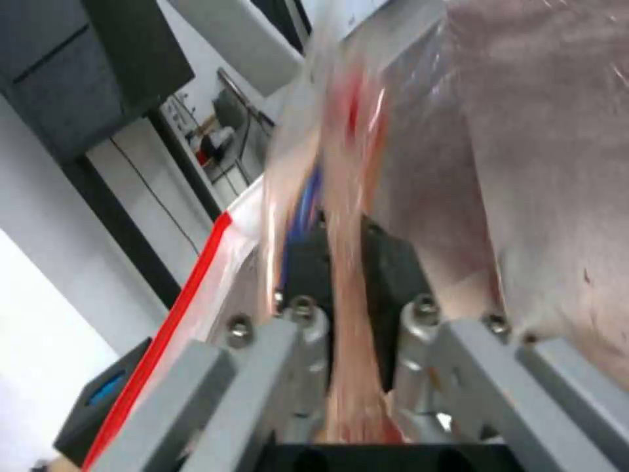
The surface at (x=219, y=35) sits 1.52 metres from the camera.
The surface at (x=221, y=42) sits 1.57 metres from the camera.
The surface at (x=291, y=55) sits 1.44 metres from the camera.
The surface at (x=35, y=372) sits 0.74 metres from the camera.
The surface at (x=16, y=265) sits 0.65 metres from the camera.
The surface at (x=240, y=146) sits 2.03 metres from the camera.
